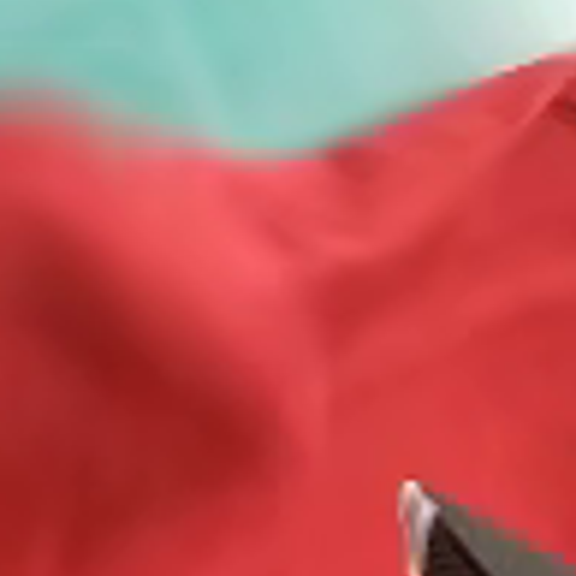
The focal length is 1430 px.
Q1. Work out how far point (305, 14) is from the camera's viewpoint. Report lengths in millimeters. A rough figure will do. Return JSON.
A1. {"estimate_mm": 413}

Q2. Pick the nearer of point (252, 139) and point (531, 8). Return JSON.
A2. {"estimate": "point (252, 139)"}

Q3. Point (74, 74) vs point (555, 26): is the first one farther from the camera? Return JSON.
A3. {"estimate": false}

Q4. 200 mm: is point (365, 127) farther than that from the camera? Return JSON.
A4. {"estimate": true}

